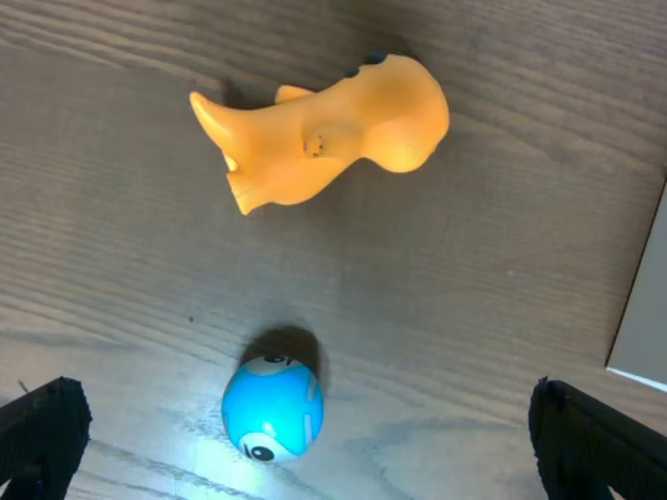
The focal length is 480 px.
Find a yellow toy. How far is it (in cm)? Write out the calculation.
Location: (376, 118)
Edges: (223, 152), (446, 106)
Span in the image = sqrt((446 - 223)^2 + (152 - 106)^2) = 228 px
Real span ≈ 13.0 cm
Distance from the camera = focal length * real span / span in the image = 480 * 13.0 / 228 = 27.4 cm
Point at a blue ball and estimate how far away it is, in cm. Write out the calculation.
Location: (273, 400)
Edges: (272, 356), (272, 461)
Span in the image = 461 - 356 = 105 px
Real span ≈ 5.5 cm
Distance from the camera = focal length * real span / span in the image = 480 * 5.5 / 105 = 25.1 cm
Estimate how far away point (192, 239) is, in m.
0.314
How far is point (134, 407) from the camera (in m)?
0.306
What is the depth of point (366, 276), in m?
0.315
